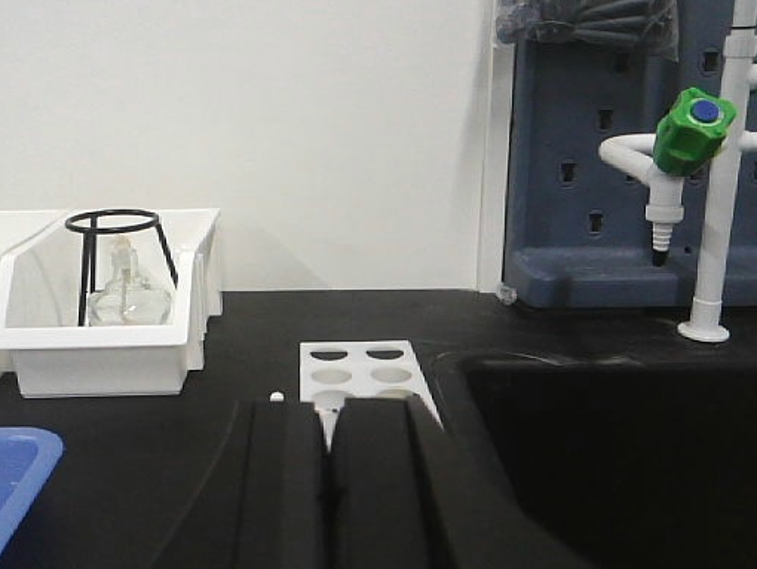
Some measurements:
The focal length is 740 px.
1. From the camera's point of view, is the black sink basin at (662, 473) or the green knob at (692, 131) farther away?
The black sink basin
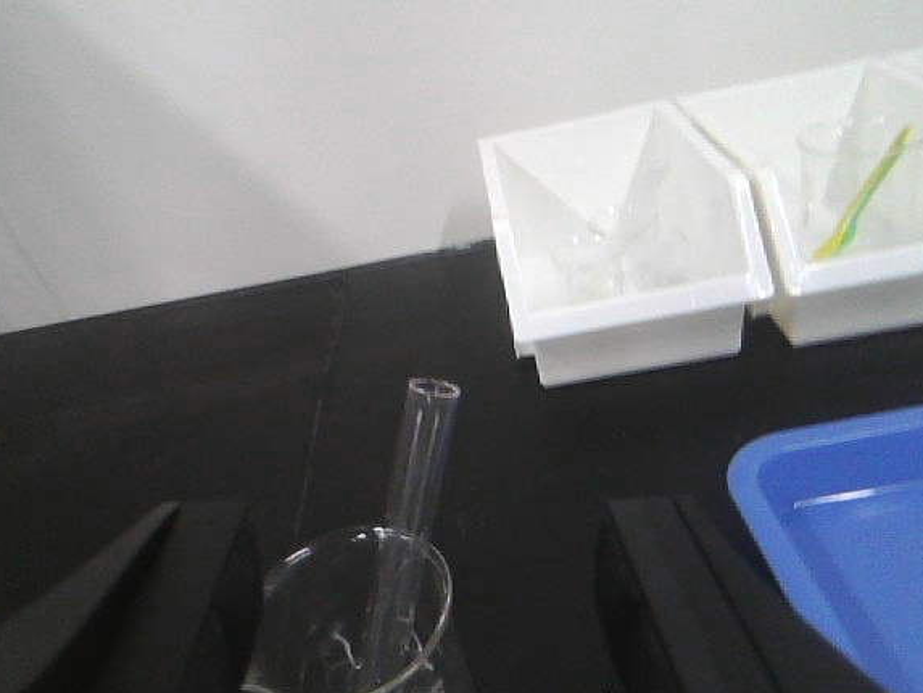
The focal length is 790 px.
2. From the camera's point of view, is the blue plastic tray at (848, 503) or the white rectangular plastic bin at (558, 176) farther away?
The white rectangular plastic bin
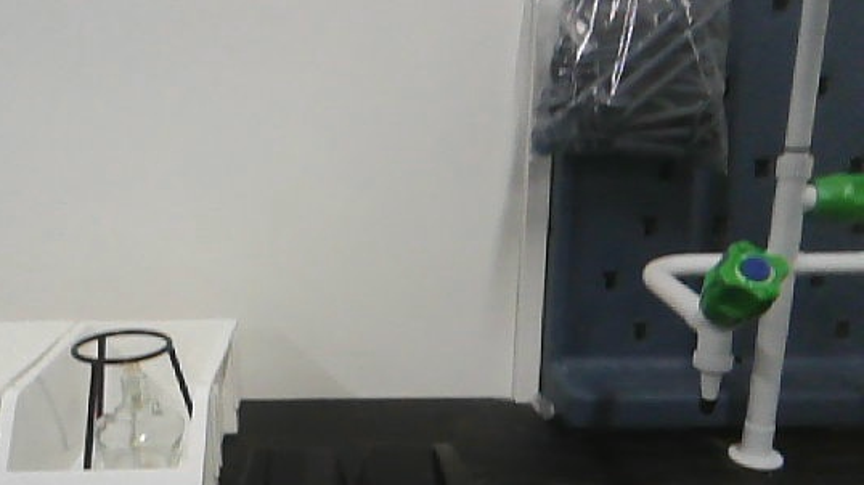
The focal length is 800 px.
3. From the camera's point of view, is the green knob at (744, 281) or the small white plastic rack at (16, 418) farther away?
The small white plastic rack
